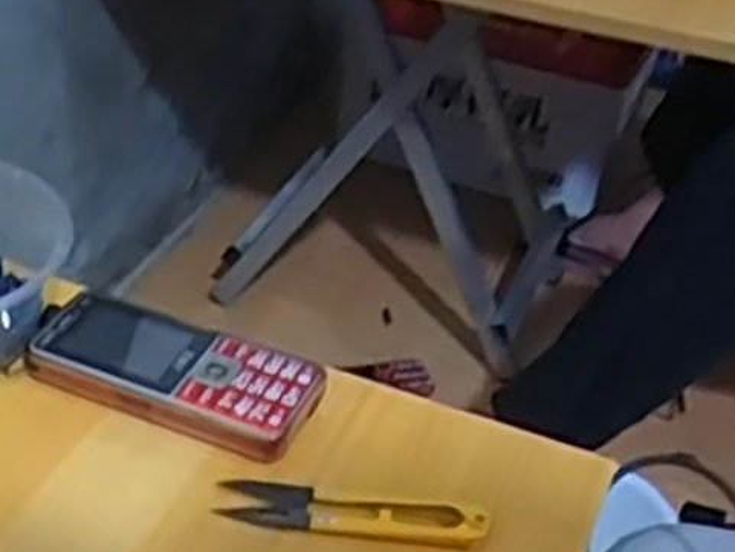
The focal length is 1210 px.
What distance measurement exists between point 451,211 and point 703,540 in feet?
2.297

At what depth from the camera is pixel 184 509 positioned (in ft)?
1.569

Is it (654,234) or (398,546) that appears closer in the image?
(398,546)

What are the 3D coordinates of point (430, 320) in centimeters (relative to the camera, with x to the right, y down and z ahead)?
(7.4, 5.6, 153.5)

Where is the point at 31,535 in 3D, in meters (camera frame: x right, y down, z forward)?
(-0.131, 0.101, 0.452)

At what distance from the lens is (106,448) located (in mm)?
505

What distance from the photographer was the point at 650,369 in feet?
3.668

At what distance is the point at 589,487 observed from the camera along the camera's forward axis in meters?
0.522

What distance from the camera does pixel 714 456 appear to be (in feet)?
4.762

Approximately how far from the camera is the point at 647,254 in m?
1.042

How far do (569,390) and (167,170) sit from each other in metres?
0.672

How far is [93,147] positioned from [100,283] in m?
0.168

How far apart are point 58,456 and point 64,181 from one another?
2.780 ft

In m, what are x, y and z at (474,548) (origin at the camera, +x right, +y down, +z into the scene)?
(0.041, 0.107, 0.480)

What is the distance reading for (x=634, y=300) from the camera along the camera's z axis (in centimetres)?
107.3

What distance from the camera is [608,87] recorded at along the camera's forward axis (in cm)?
171.2

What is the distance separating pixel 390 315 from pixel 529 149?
1.019 feet

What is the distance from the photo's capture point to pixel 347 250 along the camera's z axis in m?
1.545

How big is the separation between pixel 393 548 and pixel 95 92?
0.973 meters
